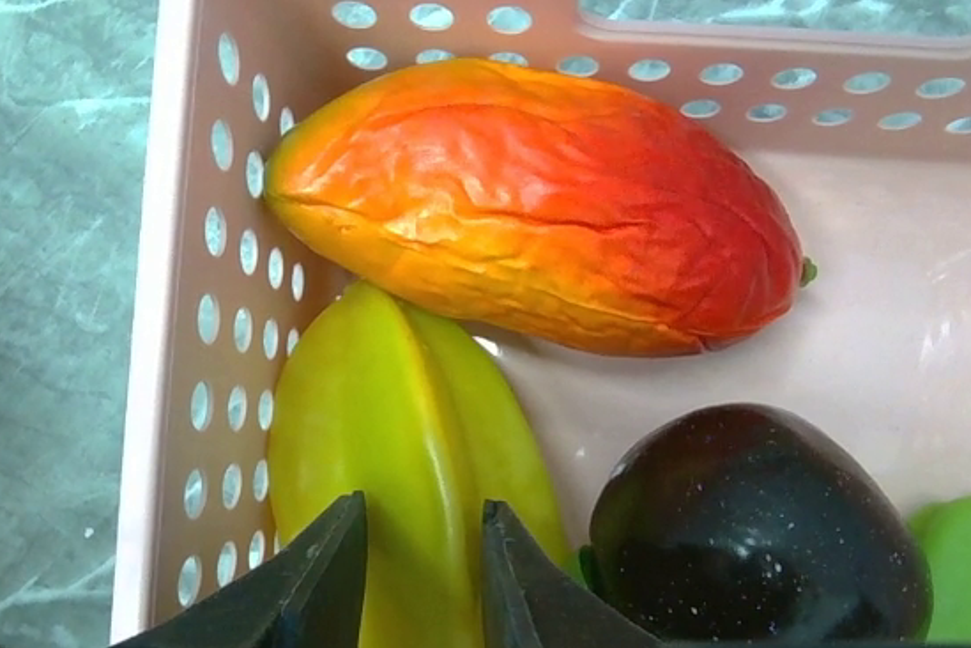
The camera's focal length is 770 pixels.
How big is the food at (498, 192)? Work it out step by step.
Physical size ≈ 11.1 cm
Edges: (283, 140), (810, 269)
Size in the image = sqrt((810 - 283)^2 + (269 - 140)^2) = 543 px
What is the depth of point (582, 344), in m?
0.156
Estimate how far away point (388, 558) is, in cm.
14.7
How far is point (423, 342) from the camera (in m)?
0.154
